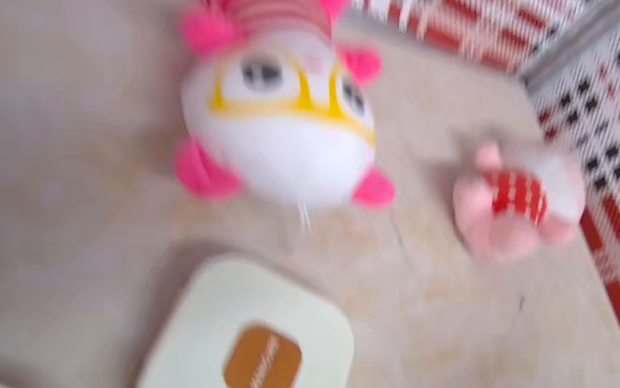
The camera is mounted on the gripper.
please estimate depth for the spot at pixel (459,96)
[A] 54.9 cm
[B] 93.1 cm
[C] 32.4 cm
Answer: A
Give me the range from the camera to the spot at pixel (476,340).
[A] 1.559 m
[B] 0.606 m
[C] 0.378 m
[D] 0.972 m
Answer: C
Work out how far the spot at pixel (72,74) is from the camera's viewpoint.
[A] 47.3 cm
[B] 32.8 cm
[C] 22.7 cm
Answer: B
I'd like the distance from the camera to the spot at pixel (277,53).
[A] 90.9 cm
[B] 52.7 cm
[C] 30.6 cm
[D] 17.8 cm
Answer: C
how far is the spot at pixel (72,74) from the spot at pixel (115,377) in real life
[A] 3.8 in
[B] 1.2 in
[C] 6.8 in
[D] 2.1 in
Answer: C
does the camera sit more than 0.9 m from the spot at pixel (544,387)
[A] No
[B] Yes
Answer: A
